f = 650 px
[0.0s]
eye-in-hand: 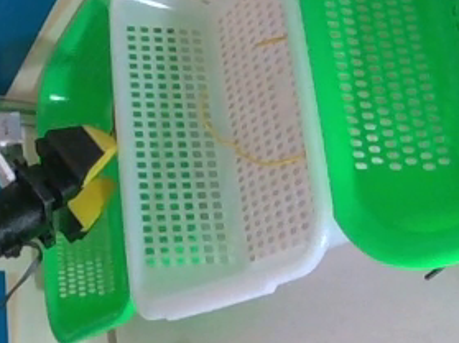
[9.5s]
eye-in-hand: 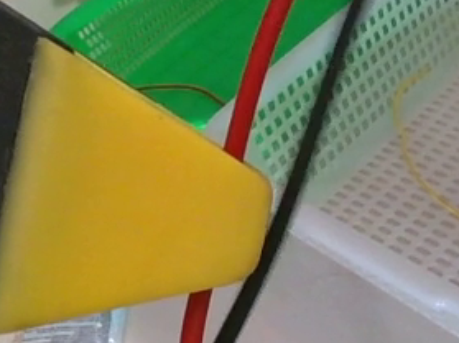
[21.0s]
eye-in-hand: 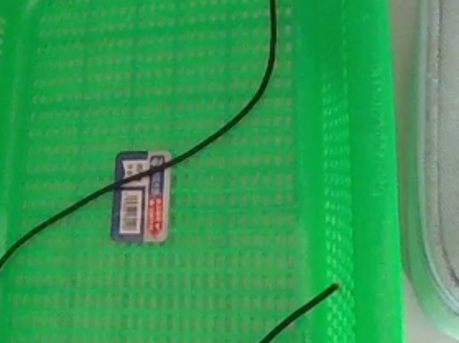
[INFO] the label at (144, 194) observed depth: 15 inches
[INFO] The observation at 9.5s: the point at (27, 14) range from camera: 27 inches
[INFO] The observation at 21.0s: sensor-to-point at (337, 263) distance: 12 inches
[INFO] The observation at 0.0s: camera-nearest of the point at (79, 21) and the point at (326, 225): the point at (326, 225)
